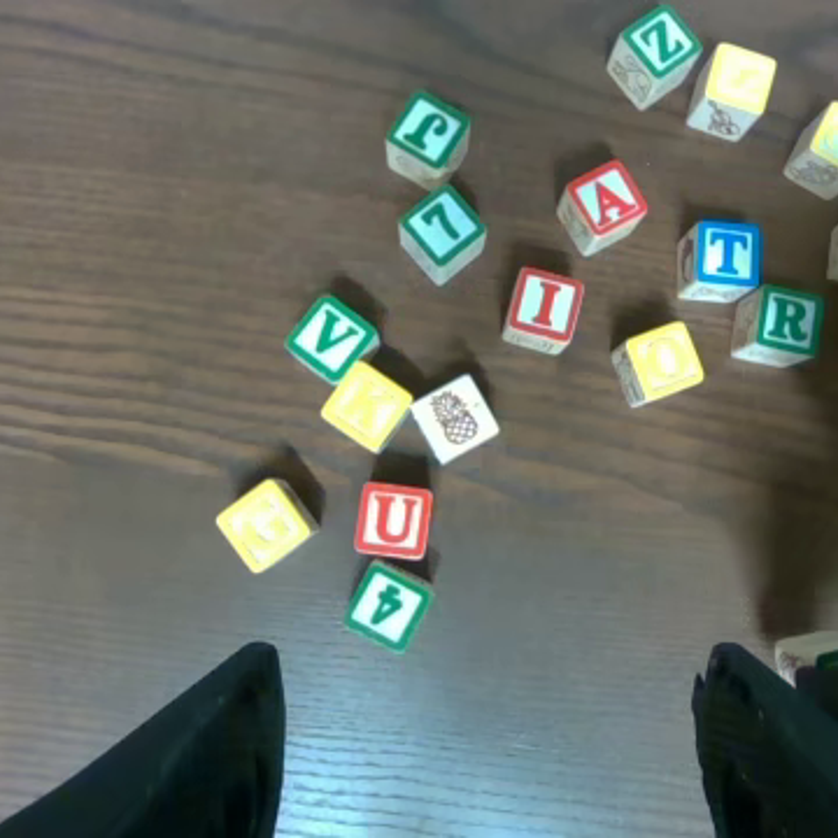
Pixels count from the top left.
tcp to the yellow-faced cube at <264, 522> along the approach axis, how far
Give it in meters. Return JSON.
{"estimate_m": 0.201}

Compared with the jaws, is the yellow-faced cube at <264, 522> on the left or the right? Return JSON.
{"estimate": "left"}

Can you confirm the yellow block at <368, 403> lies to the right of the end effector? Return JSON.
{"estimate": false}

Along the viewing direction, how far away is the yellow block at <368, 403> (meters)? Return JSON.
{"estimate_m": 0.332}

